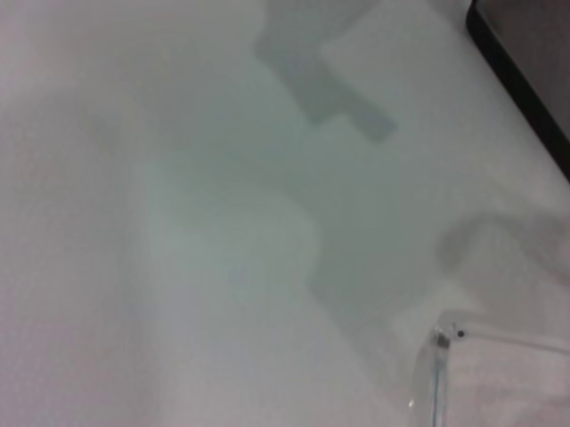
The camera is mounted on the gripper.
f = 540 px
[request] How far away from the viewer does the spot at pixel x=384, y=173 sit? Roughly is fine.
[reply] 0.26 m.
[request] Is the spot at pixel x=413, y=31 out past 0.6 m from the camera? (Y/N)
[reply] N.
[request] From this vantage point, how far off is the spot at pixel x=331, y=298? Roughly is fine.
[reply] 0.24 m.
